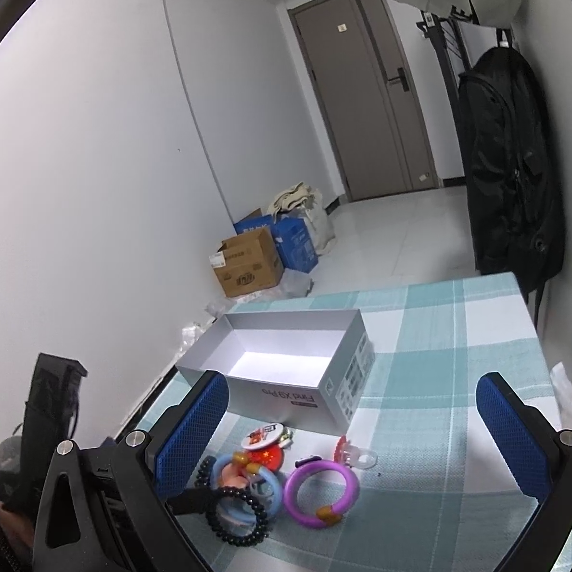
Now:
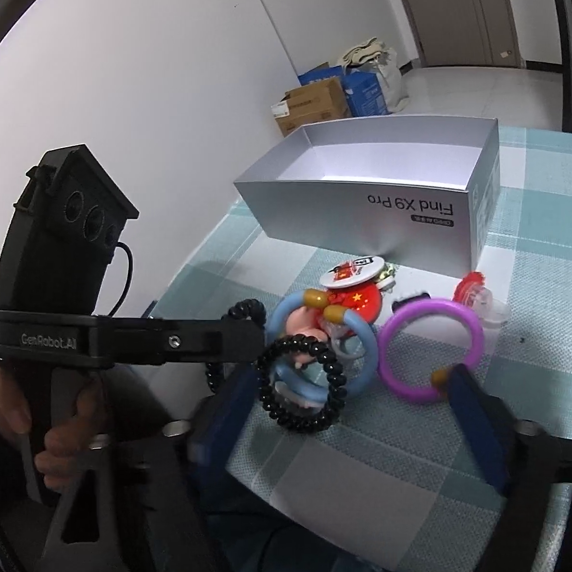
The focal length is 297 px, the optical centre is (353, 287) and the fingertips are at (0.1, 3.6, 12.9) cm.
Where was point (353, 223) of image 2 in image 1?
[258, 402]
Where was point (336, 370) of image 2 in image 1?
[259, 508]
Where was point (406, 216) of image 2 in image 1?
[288, 401]
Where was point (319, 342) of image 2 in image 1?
[244, 490]
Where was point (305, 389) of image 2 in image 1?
[236, 514]
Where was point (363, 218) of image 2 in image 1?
[264, 399]
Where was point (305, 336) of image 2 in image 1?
[235, 487]
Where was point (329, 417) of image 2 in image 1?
[257, 538]
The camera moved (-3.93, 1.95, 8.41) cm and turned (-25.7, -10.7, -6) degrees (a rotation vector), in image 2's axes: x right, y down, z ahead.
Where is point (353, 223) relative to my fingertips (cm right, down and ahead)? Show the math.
In image 1: (258, 402)
Lens distortion: too large to triangulate
Depth ≈ 18.0 cm
Right of the camera = (x − centre x) × depth ÷ focal length = (353 − 353) × 18.0 ÷ 297 = 0.0 cm
Down from the camera = (y − centre y) × depth ÷ focal length = (223 − 287) × 18.0 ÷ 297 = -3.9 cm
From the fingertips = (right, down, depth) − fingertips = (0.0, -3.9, 18.0) − (0.1, 3.6, 12.9) = (-0.1, -7.5, 5.1) cm
Between the fingers? no
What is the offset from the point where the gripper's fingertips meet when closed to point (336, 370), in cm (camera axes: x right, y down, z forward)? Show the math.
In image 1: (259, 508)
Lens distortion: too large to triangulate
Depth ≈ 12.8 cm
Right of the camera = (x − centre x) × depth ÷ focal length = (336 − 353) × 12.8 ÷ 297 = -0.7 cm
Down from the camera = (y − centre y) × depth ÷ focal length = (370 − 287) × 12.8 ÷ 297 = 3.6 cm
From the fingertips = (right, down, depth) − fingertips = (-0.7, 3.6, 12.8) − (0.1, 3.6, 12.9) = (-0.8, 0.0, -0.1) cm
Between the fingers? yes
